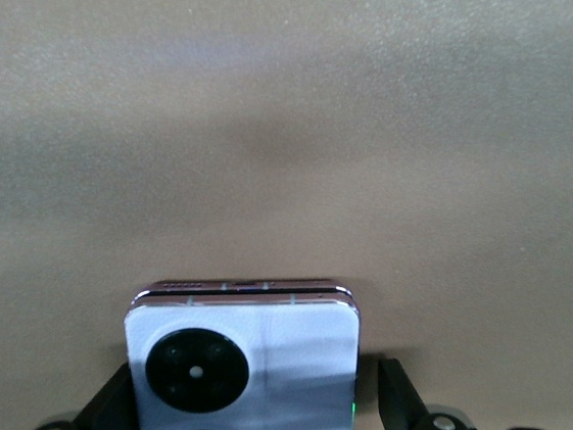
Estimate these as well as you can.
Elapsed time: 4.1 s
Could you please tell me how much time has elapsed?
The elapsed time is 4.1 s.
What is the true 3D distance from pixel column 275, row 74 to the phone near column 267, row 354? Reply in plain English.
Straight-line distance, pixel column 275, row 74 to the phone near column 267, row 354: 8.4 cm.
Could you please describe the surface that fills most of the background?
A plain, slightly shiny beige-brown surface.
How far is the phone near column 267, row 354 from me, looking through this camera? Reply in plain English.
The scene depth at the phone near column 267, row 354 is 12.1 cm.
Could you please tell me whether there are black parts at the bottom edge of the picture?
Yes, there are.
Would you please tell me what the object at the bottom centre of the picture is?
It looks like a pale smartphone with a round, dark camera module.
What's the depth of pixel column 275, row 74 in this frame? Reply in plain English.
In this image, the depth of pixel column 275, row 74 is roughly 11.3 cm.
